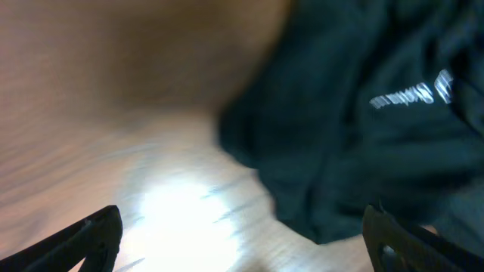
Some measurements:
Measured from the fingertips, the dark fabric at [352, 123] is 0.146 m away.
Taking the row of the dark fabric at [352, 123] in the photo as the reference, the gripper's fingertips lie below it.
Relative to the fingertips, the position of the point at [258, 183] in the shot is higher.
